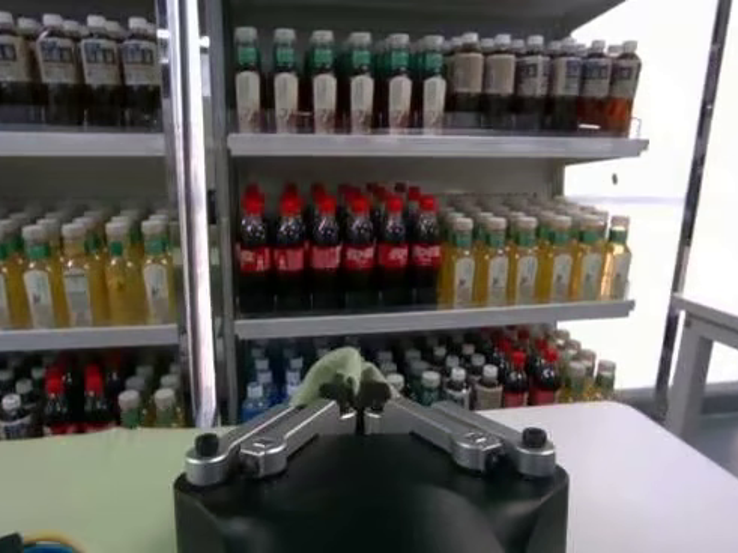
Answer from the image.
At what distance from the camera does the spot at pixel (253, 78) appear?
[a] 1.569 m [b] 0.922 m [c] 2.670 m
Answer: [b] 0.922 m
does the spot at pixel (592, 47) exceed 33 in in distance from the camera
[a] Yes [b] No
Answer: [a] Yes
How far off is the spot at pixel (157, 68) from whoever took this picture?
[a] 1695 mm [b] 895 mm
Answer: [b] 895 mm
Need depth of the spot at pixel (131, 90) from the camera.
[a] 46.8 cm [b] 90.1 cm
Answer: [b] 90.1 cm
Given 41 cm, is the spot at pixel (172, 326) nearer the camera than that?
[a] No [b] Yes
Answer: [a] No
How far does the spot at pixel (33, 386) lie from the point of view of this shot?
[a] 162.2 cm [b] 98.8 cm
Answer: [b] 98.8 cm
